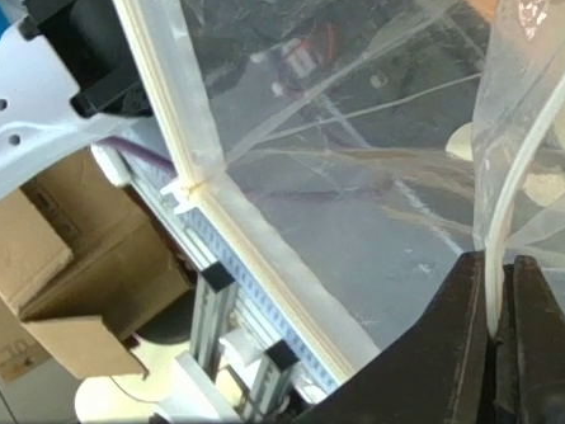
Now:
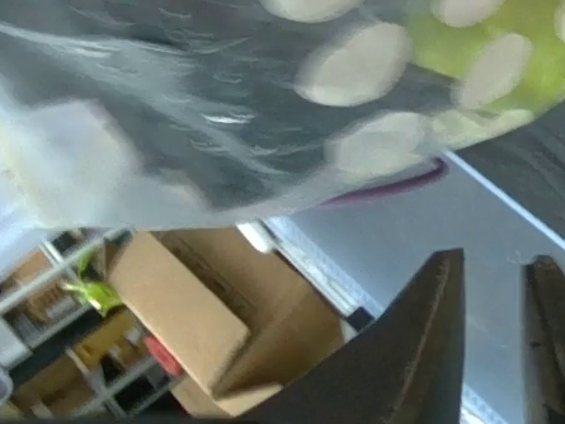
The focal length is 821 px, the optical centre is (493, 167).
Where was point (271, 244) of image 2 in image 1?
[126, 179]
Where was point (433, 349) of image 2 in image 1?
on the gripper
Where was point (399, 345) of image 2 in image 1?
on the gripper
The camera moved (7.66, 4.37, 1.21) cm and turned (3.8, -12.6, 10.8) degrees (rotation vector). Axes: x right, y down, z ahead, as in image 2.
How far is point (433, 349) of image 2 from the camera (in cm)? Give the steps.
Same point in image 1: it moves with the camera, so can't triangulate
Depth by eye: about 9.7 cm
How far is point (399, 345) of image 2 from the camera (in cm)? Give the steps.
Same point in image 1: it moves with the camera, so can't triangulate
Depth by eye: about 9.7 cm
